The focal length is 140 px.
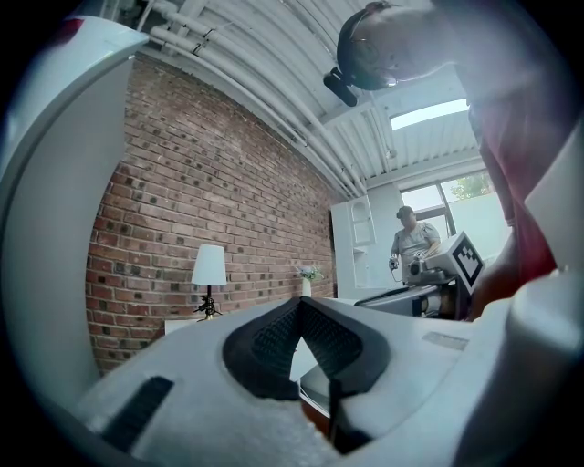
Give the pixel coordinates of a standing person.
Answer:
(411, 238)

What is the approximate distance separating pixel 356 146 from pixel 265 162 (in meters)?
1.626

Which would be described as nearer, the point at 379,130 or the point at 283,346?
the point at 283,346

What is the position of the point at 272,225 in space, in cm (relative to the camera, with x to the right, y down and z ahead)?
(-16.6, -4.5, 111.2)

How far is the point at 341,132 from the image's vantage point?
1.665 m

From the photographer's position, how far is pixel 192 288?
1.966ft

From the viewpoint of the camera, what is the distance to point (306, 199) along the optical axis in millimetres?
1578

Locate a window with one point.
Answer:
(462, 186)

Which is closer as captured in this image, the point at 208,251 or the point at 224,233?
the point at 208,251

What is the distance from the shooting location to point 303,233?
142.1cm

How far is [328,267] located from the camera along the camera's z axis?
1.703 metres

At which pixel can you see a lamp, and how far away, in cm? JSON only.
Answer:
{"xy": [209, 274], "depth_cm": 51.5}

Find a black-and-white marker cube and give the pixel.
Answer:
(464, 259)

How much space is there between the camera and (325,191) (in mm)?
2032

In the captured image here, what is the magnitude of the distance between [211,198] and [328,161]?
5.431 feet

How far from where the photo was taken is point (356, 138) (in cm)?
174.4

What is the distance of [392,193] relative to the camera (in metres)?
2.351

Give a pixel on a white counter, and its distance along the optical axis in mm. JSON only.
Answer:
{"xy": [178, 324], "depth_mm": 456}

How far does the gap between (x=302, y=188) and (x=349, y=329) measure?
1.595 m

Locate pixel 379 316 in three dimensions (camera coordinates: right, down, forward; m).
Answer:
(0.054, 0.053, 0.070)

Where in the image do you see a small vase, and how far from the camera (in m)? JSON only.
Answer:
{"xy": [305, 285], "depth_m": 1.101}

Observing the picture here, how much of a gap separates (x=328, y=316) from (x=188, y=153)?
104.2 cm

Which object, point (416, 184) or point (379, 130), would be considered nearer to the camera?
point (379, 130)
